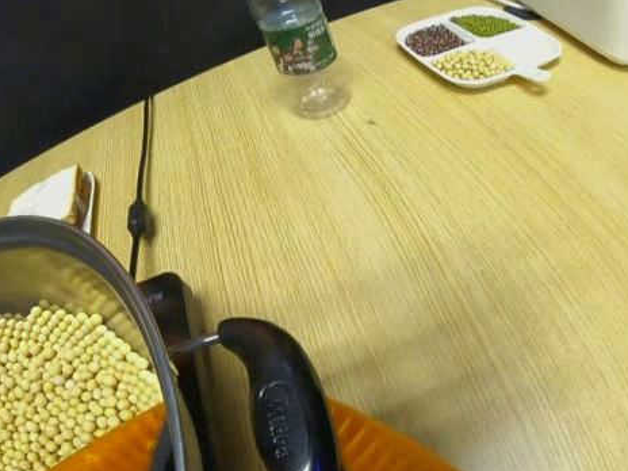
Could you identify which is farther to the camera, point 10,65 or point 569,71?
point 10,65

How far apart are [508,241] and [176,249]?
25.7cm

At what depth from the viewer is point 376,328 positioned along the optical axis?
0.863 ft

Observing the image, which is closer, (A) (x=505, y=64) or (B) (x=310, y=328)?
(B) (x=310, y=328)

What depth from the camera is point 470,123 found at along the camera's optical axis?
35.0 cm

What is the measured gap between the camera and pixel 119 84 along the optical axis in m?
0.547

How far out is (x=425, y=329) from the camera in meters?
0.253

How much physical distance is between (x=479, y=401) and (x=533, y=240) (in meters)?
0.124

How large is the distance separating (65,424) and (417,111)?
37.8cm

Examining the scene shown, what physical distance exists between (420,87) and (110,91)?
17.13 inches

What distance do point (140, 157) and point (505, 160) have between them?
0.369 metres

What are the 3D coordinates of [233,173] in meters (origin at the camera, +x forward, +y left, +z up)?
(0.391, 0.073, 0.064)

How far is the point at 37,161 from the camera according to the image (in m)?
0.516

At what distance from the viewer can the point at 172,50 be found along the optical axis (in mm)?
536

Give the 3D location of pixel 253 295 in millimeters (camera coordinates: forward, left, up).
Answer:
(301, 42, -48)

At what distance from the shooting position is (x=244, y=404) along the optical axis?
0.802 feet

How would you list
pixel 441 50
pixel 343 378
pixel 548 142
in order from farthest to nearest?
pixel 441 50 > pixel 548 142 > pixel 343 378

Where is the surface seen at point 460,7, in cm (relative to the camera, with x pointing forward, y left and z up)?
(47.7, -20.9, 33.1)

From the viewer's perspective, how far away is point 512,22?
40.4 centimetres

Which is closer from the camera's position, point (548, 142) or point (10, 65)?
point (548, 142)

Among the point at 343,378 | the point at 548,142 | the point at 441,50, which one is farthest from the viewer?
the point at 441,50

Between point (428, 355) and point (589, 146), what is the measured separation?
0.230 meters

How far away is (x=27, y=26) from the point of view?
1.382 feet
